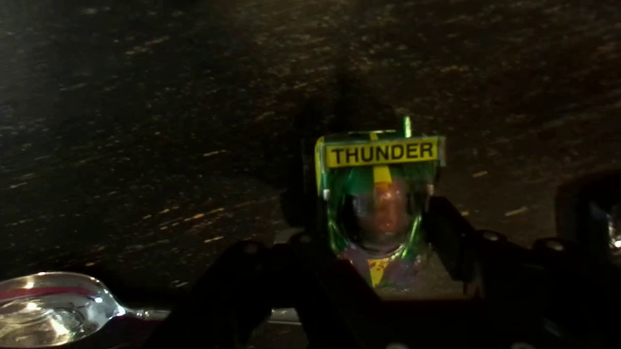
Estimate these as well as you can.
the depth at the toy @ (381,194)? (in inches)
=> 6.0 inches.
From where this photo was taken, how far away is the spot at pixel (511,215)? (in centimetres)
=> 23.0 centimetres.
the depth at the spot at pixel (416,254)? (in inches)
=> 6.4 inches.
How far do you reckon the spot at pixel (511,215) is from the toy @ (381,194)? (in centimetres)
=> 12.6 centimetres.
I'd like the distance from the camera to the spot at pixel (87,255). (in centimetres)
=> 19.6 centimetres.
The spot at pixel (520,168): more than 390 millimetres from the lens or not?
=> No.
